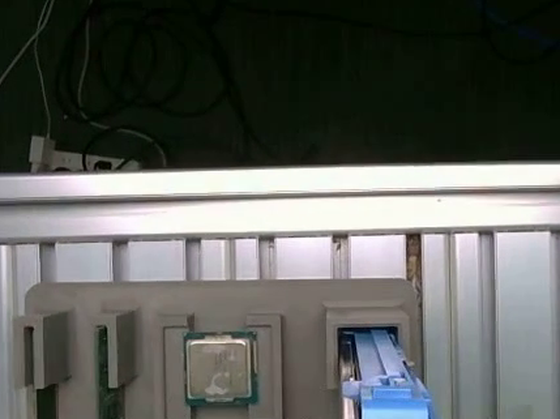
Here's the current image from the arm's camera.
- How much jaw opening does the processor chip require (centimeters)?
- about 3.4 cm
